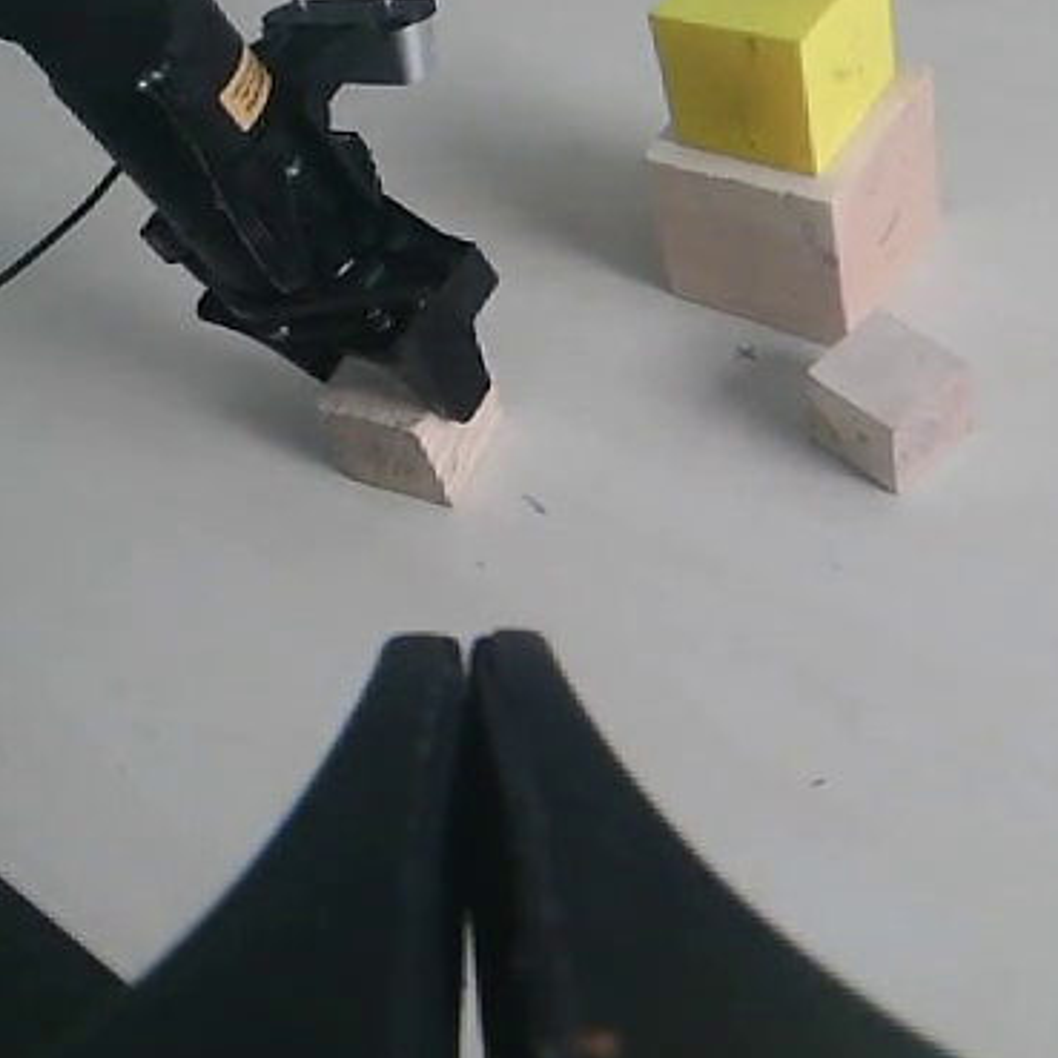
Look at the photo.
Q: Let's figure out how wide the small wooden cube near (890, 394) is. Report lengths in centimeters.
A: 5.4 centimeters or so.
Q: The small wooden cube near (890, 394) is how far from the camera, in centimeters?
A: Close to 48.6 centimeters.
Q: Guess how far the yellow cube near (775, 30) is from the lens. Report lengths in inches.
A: The camera is 18.7 inches from the yellow cube near (775, 30).
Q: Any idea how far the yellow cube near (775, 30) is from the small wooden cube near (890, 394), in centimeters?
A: Straight line: 13.0 centimeters.
